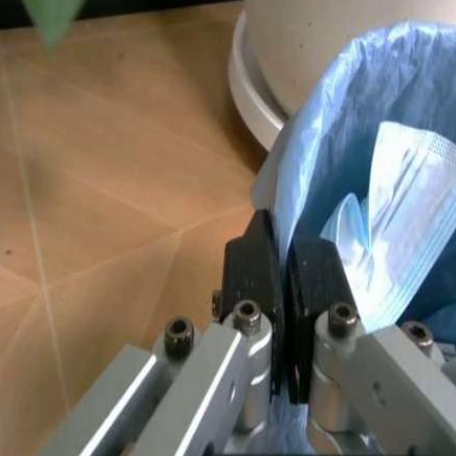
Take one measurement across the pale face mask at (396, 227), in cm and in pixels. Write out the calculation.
Real span ≈ 7.0 cm
Opposite edges: (345, 196), (439, 254)
Span in pixels = √((439 - 345)² + (254 - 196)²) = 110 px
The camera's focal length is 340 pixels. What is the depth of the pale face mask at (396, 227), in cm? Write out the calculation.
Depth = focal length × real span / span in pixels = 340 × 7.0 / 110 = 21.6 cm
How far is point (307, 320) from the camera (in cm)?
9.2
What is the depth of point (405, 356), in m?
0.07
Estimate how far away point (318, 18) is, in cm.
41.4
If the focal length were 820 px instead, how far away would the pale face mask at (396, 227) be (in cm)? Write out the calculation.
Depth = focal length × real span / span in pixels = 820 × 7.0 / 110 = 52.2 cm
